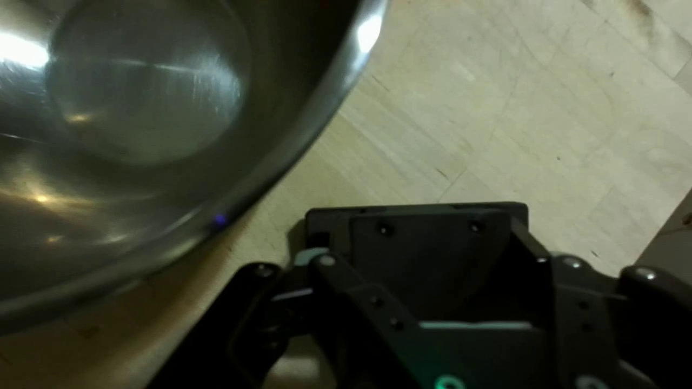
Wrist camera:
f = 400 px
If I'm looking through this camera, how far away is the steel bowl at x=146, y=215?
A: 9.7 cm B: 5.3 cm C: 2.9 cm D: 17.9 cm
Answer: D
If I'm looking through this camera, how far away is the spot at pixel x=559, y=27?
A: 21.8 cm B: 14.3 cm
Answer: A
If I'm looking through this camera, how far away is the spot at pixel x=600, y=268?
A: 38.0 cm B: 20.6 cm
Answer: B
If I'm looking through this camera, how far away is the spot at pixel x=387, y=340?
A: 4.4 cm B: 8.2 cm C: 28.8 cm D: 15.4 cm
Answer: B
